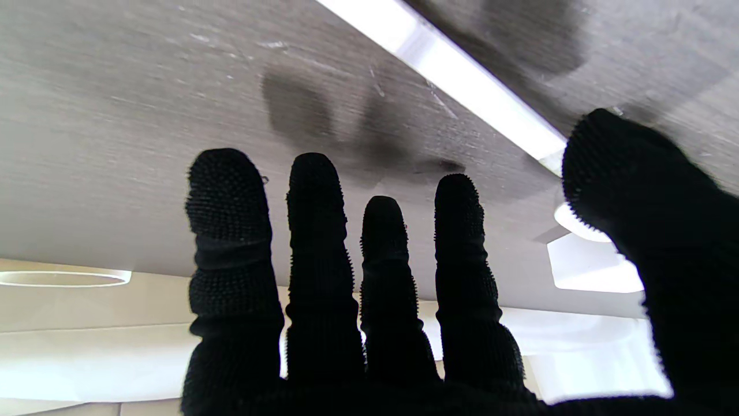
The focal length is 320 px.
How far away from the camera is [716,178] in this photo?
0.129 m

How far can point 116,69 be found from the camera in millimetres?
89

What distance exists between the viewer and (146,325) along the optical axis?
362mm

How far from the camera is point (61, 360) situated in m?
0.318

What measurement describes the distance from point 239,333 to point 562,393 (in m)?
0.565

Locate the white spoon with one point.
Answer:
[578,229]

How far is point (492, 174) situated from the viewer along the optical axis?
13.4 cm

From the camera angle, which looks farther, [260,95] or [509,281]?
[509,281]

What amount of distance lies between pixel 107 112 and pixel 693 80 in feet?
0.592

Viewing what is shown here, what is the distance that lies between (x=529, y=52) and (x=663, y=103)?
0.164ft

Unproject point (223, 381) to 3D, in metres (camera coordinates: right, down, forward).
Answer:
(-0.034, 0.039, 0.070)

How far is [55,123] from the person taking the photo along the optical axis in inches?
4.44

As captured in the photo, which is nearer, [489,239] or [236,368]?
[236,368]

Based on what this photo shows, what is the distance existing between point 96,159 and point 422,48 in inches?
5.73

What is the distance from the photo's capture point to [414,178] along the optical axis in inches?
5.51

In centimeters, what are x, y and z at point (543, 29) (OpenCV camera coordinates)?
(4.0, -4.2, 7.5)

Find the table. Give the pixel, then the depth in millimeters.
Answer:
(144, 104), 102 millimeters

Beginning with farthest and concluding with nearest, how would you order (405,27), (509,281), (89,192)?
(509,281) > (89,192) > (405,27)

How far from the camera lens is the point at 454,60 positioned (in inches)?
3.01
